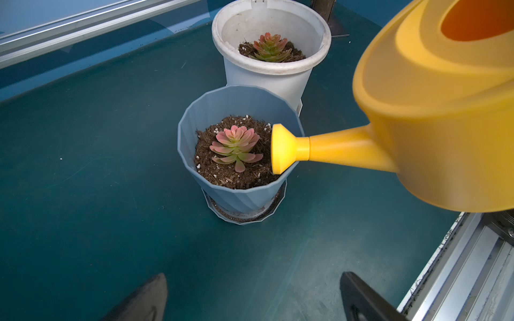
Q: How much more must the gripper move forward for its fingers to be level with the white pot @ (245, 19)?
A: 29.8 cm
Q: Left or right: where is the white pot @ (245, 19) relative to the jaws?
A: left
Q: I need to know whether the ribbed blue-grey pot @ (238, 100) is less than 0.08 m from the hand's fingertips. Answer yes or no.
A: no
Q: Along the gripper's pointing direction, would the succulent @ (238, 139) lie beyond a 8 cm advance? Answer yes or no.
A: yes
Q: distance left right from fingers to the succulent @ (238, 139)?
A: left 1.9 cm
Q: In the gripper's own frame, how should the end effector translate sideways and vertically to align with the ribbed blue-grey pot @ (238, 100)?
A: left 2.1 cm; up 5.9 cm
